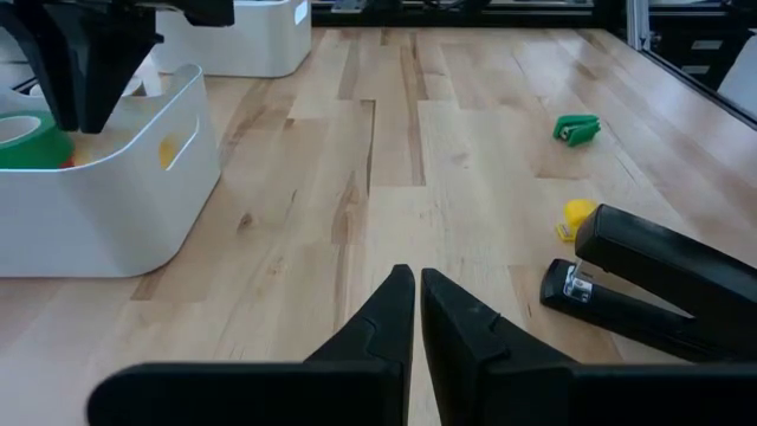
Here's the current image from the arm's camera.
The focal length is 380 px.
Query: Going left to right through the image, is the green tape roll the first of the stapler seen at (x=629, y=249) and the green tape roll you would count? Format: JSON
Result: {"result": "yes"}
Query: Moving a pointer rightward across the image, is the green tape roll reached after the stapler? Format: JSON
Result: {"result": "no"}
Query: Cutting away the image from the top down, is the green tape roll gone before the stapler? Format: JSON
Result: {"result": "yes"}
